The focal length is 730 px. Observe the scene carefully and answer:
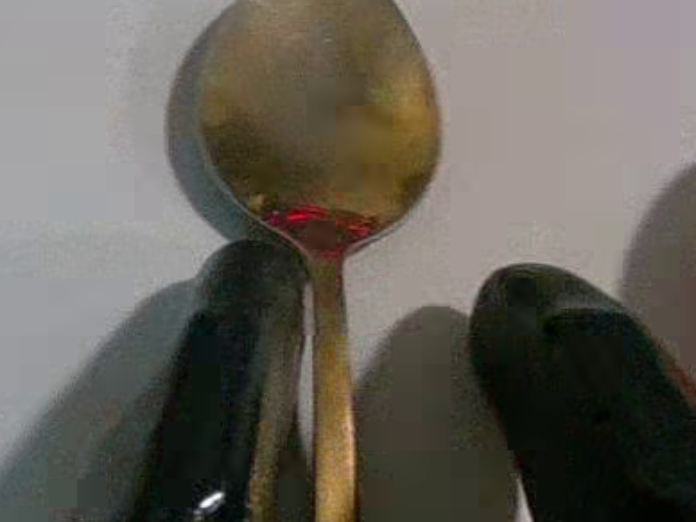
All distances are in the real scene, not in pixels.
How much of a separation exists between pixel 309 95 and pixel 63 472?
2.58 inches

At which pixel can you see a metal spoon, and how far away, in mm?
(321,144), 114 mm

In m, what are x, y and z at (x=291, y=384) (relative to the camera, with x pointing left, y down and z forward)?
(0.006, 0.013, 0.078)

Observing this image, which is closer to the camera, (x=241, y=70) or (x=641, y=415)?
(x=641, y=415)

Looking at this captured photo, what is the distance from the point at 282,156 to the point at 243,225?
0.014 metres

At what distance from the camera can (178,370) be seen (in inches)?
2.70

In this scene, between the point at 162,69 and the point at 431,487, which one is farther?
the point at 162,69

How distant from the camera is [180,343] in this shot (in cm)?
7.4

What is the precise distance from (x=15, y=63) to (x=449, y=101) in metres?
0.072

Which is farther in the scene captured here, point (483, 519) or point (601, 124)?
point (601, 124)

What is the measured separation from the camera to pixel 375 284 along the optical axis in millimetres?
107

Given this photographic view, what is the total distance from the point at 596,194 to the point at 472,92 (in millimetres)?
27

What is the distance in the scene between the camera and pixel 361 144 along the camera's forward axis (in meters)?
0.114

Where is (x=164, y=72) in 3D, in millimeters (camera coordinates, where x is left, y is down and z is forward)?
(31, -31, 119)

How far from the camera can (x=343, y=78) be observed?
0.116 meters

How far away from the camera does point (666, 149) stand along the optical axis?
0.129 meters

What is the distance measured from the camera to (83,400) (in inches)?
3.72

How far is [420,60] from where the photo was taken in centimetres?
12.0
